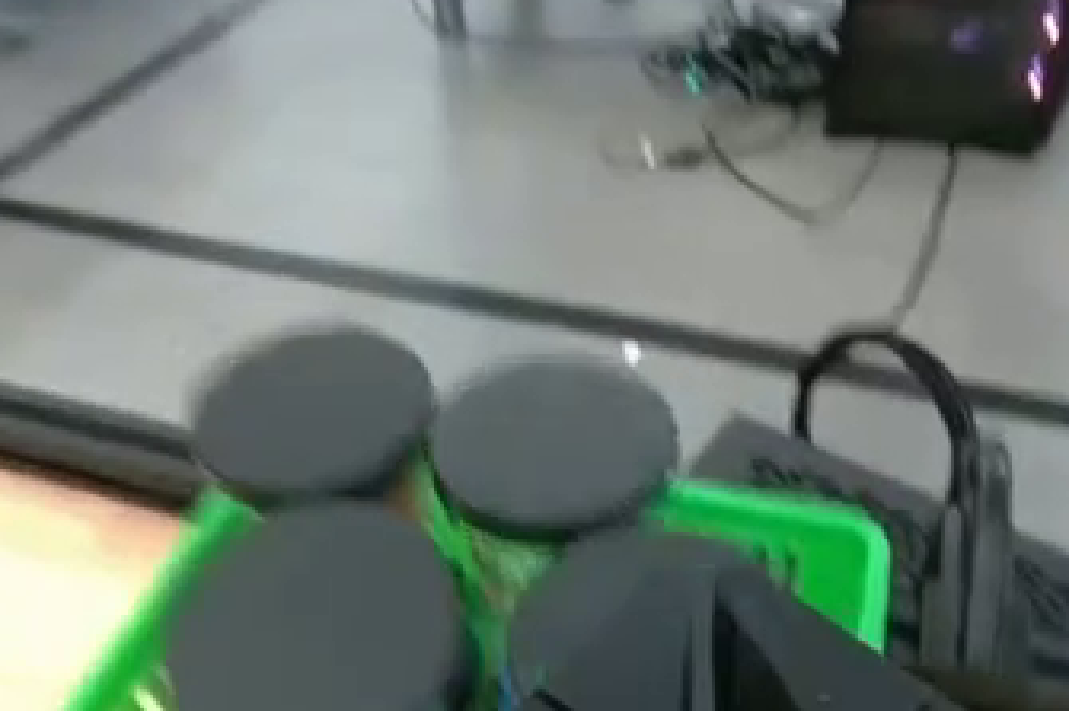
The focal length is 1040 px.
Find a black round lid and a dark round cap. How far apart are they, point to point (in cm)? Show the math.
Black round lid: pixel (314, 626), depth ≈ 16.3 cm
Dark round cap: pixel (556, 438), depth ≈ 19.6 cm
Offset in the image plane ≈ 4.7 cm
Depth offset = 19.6 - 16.3 = 3.3 cm
Distance = √(offset in the image plane² + depth offset²) = √(4.7² + 3.3²) = 5.7 cm
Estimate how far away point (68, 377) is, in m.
1.682
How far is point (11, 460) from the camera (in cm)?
33.5
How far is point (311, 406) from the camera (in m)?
0.198
